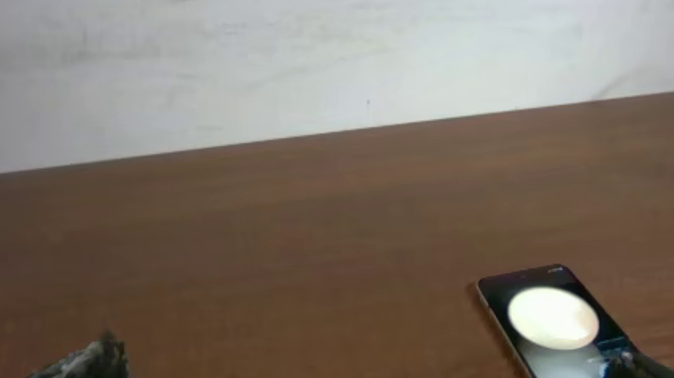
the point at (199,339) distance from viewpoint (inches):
13.7
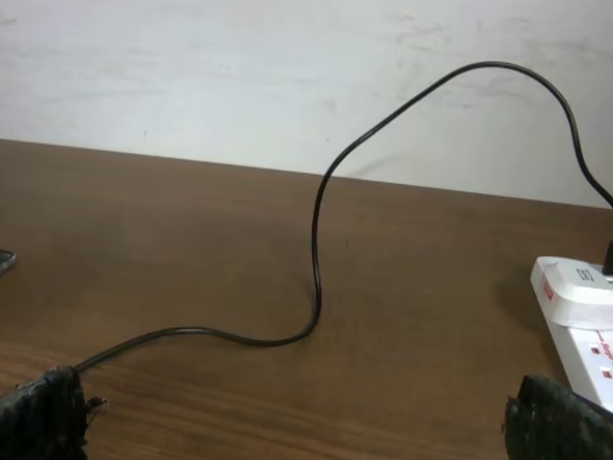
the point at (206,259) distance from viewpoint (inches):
17.1
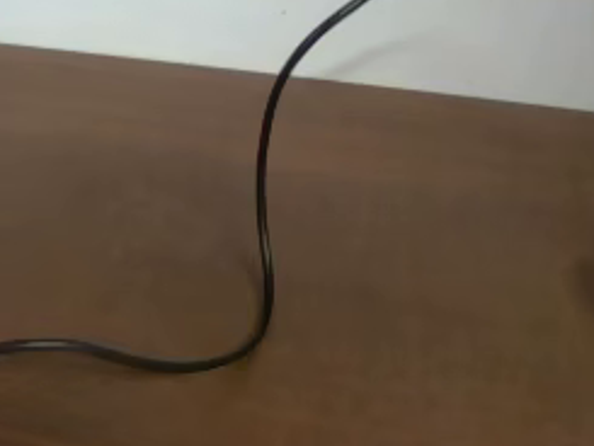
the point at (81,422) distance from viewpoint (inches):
12.4
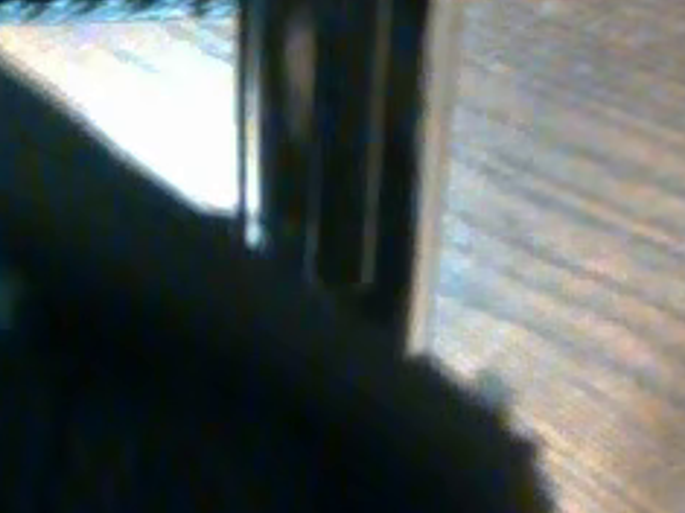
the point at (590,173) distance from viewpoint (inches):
5.5
